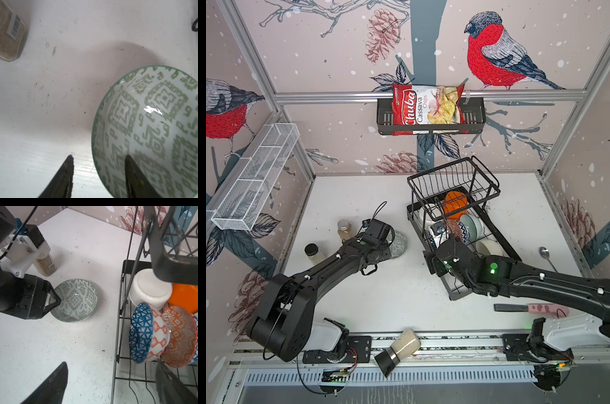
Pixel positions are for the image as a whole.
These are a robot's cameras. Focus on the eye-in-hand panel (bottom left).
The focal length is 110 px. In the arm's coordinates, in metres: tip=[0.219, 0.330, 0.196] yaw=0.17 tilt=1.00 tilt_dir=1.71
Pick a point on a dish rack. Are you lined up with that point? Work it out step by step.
Dish rack: at (194, 274)
Spot straight below the gripper: (107, 370)
Gap right in the image ≈ 0.053 m
Gap up in the image ≈ 0.047 m
Image right, in the arm's axes = (cos(yaw), sin(yaw)) = (cos(0.17), sin(0.17)) = (0.986, 0.169)
Image up, in the arm's axes = (-sin(yaw), cos(yaw)) = (-0.169, 0.986)
Move = gap right * image right + gap up * image up = 0.053 * (0.986, 0.169) + 0.047 * (-0.169, 0.986) = (0.044, 0.055) m
Goal = tip + move = (0.219, 0.330) + (0.044, 0.055) = (0.263, 0.385) m
Distance to move = sqrt(0.044^2 + 0.055^2) = 0.070 m
Lined up (within 0.02 m)? 0.070 >= 0.02, so no
